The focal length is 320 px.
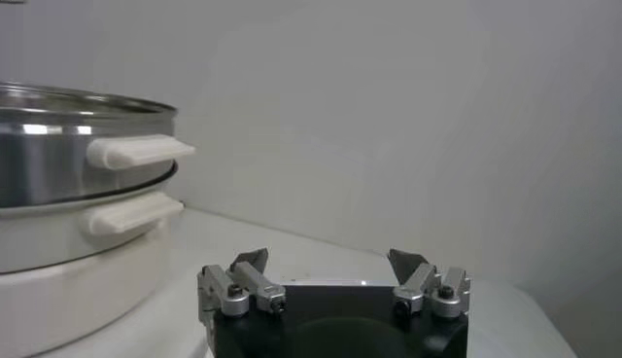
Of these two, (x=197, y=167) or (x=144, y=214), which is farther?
(x=197, y=167)

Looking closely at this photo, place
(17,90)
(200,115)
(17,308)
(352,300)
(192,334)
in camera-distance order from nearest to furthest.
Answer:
(352,300) < (17,308) < (192,334) < (17,90) < (200,115)

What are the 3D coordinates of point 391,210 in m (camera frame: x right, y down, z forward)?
(0.135, 0.053, 0.561)

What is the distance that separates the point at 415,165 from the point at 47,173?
18.73 inches

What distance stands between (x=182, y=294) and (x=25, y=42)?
28.47 inches

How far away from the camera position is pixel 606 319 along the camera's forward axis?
0.512 m

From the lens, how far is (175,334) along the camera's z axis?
337 millimetres

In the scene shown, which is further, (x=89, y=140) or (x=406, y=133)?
(x=406, y=133)

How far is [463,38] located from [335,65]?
19.9 centimetres

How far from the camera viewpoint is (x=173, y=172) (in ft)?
1.232

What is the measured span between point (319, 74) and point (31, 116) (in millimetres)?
406

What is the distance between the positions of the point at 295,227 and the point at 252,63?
0.314 meters

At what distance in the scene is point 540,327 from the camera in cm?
43.5

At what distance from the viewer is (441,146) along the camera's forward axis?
517 millimetres

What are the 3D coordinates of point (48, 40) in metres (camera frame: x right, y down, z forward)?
(-0.581, -0.305, 0.688)

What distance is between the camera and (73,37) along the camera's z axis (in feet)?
2.199

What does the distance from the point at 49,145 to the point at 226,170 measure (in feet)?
1.283

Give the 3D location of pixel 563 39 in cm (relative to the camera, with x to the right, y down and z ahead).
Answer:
(35.1, -19.8, 44.5)

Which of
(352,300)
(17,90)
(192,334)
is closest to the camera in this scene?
(352,300)

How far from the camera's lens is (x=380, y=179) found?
0.554 metres

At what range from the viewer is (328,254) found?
1.826ft

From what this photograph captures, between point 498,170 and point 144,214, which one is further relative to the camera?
point 498,170

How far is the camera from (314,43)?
53.8cm
